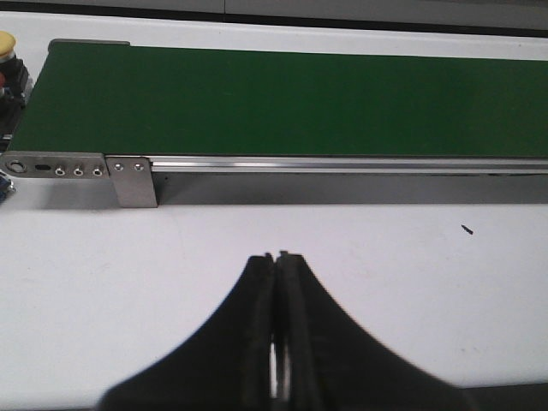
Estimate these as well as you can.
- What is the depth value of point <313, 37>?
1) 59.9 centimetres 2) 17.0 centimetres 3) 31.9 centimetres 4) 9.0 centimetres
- 1) 59.9 centimetres
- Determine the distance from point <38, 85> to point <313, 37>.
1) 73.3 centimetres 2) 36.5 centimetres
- 2) 36.5 centimetres
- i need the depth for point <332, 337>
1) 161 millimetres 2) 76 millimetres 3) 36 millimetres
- 2) 76 millimetres
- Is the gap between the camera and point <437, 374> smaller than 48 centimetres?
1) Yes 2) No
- 1) Yes
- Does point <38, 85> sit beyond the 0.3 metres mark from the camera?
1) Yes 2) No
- 1) Yes
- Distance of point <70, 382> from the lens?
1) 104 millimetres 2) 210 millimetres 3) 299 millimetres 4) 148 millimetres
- 3) 299 millimetres
